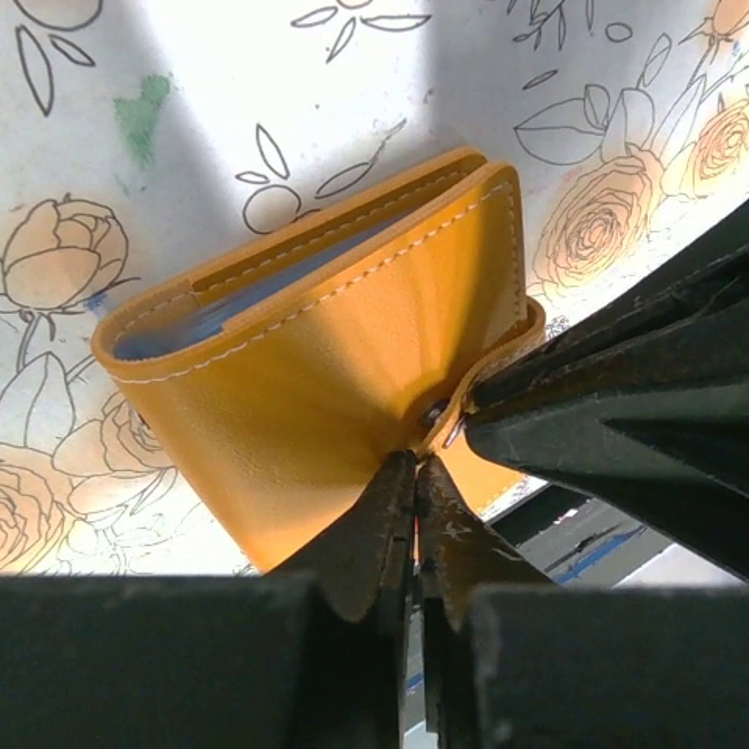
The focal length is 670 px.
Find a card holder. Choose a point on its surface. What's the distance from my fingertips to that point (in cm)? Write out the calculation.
Where the fingertips would meet: pixel (413, 466), depth ≈ 14.9 cm
Card holder: pixel (297, 359), depth ≈ 10.9 cm
Forward = object depth - fingertip depth = 10.9 - 14.9 = -4.0 cm
Right of the fingertips ≈ -1.8 cm
Down from the fingertips ≈ -2.2 cm
Straight-line distance = √(forward² + right² + down²) = √((-4.0)² + (-1.8)² + (-2.2)²) = 4.9 cm
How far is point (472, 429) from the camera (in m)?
0.137
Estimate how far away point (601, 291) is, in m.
0.181
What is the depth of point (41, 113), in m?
0.083
